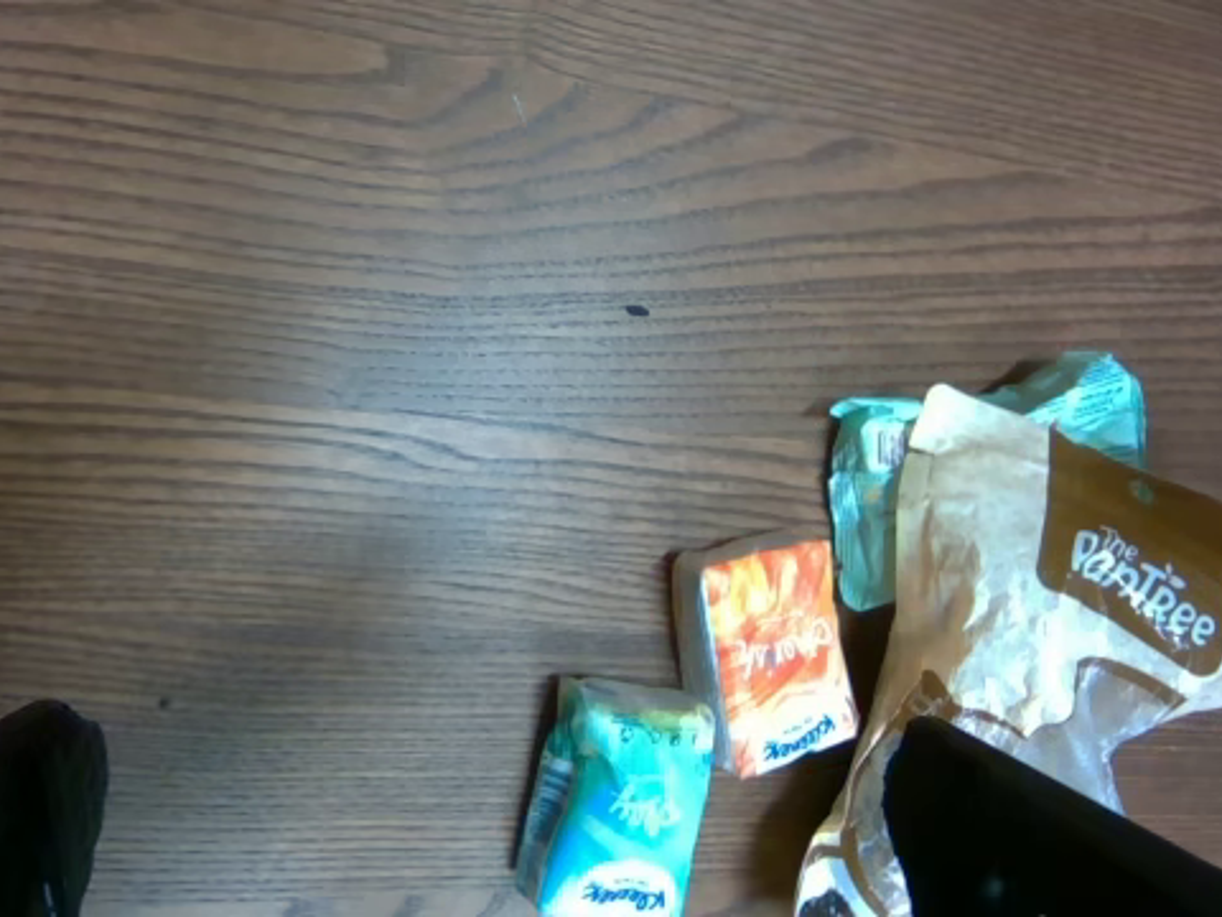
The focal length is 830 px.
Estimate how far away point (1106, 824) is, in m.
0.07
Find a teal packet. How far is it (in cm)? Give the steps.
Location: (625, 767)
Endpoints: (535, 786), (699, 822)
Apparent size = √((699 − 535)² + (822 − 786)²) = 168 px
Real size ≈ 5.4 cm
Distance = focal length × real size ÷ apparent size = 830 × 5.4 ÷ 168 = 26.7 cm
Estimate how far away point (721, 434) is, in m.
0.30
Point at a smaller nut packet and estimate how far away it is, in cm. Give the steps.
Location: (754, 610)
Endpoints: (680, 668), (839, 642)
Apparent size = √((839 − 680)² + (668 − 642)²) = 161 px
Real size ≈ 5.5 cm
Distance = focal length × real size ÷ apparent size = 830 × 5.5 ÷ 161 = 28.4 cm
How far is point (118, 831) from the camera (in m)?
0.26
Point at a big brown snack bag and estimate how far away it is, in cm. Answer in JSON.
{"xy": [1101, 612], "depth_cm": 25.7}
